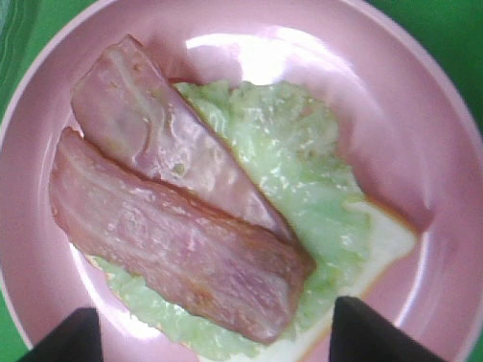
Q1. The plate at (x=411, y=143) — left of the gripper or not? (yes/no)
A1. no

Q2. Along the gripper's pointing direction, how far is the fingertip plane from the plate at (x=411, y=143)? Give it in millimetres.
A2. 75 mm

